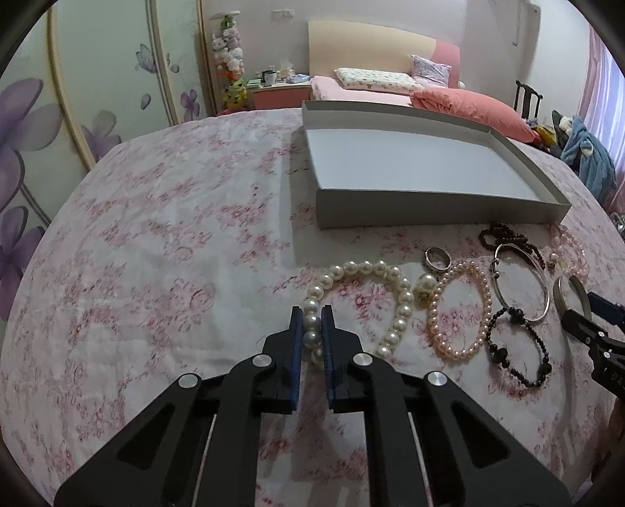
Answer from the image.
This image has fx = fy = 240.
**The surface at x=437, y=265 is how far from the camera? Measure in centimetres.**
About 15.2 centimetres.

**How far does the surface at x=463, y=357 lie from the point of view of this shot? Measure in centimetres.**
About 11.0 centimetres.

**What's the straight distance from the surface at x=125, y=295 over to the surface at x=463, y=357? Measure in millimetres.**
About 225 millimetres.

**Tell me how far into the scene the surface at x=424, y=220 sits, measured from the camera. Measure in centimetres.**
About 17.0 centimetres.

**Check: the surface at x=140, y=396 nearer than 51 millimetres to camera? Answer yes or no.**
No.

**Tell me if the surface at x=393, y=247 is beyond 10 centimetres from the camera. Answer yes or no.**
Yes.

